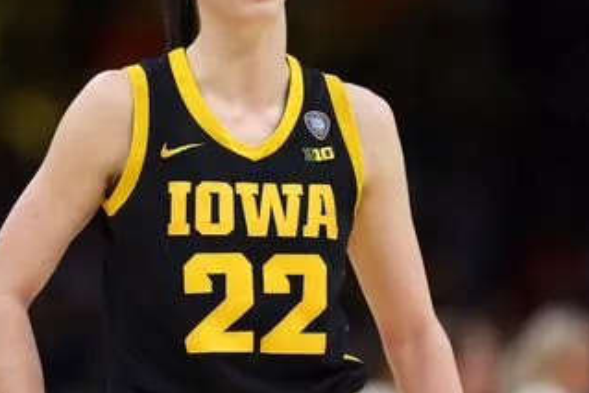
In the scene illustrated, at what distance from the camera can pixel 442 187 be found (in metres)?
28.8

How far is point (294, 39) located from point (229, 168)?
1962 centimetres

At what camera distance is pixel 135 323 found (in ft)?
30.9

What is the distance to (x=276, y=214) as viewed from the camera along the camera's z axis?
30.9 ft

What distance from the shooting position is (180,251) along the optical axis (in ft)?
30.7

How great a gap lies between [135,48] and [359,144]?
19170mm

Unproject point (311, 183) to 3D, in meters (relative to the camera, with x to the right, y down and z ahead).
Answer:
(0.03, -0.03, 9.53)

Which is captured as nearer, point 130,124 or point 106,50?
point 130,124

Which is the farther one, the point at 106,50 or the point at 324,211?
the point at 106,50

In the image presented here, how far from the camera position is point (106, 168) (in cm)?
946

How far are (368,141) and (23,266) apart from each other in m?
0.78

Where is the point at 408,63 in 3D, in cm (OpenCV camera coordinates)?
(69, -80, 2951)

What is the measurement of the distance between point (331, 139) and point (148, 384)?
2.31 feet

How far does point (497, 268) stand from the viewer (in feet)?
93.5

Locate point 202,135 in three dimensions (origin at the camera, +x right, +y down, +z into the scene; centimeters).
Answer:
(-18, -12, 953)

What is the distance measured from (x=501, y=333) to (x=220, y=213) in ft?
59.1

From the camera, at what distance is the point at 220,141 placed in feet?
31.2

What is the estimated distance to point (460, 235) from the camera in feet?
93.4

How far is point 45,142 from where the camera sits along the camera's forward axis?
98.6 feet

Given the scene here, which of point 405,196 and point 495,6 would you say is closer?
point 405,196

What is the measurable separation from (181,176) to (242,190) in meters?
0.12
